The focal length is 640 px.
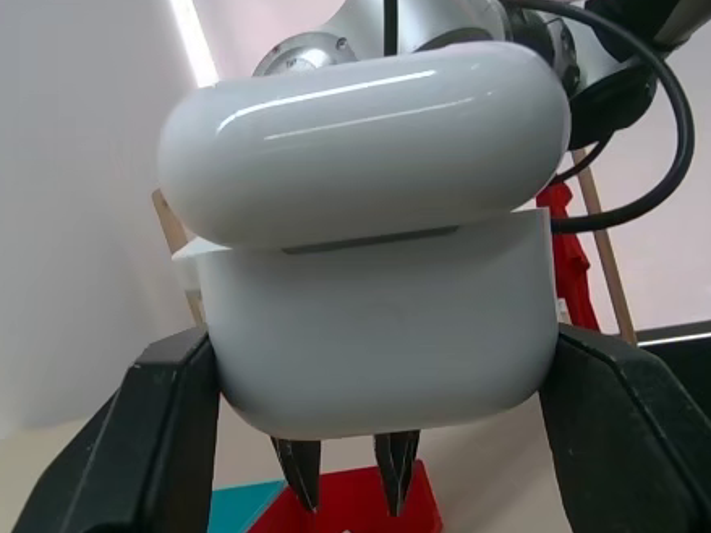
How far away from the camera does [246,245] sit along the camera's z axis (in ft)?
0.261

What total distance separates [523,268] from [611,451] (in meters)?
0.025

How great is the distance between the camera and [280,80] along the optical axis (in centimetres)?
7.4

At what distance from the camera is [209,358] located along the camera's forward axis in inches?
3.45

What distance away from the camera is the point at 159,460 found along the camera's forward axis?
0.205ft

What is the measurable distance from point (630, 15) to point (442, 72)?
0.297 meters

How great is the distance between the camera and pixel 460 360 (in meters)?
0.084

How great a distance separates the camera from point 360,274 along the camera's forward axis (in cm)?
8.3

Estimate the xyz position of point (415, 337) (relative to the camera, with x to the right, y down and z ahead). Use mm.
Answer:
(8, 9, 84)

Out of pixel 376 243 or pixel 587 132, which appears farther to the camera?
pixel 587 132

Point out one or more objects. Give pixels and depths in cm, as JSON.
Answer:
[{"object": "case", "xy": [373, 300], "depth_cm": 8.3}]

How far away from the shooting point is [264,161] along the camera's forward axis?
0.235ft

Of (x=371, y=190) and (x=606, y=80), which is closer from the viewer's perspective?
(x=371, y=190)

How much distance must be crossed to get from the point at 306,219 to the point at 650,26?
0.305 metres

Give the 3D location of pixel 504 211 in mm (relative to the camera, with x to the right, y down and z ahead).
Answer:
(18, -7, 80)

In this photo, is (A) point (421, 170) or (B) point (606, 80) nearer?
(A) point (421, 170)

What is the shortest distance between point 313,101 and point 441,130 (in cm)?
1.4

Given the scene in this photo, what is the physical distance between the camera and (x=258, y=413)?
0.278 ft
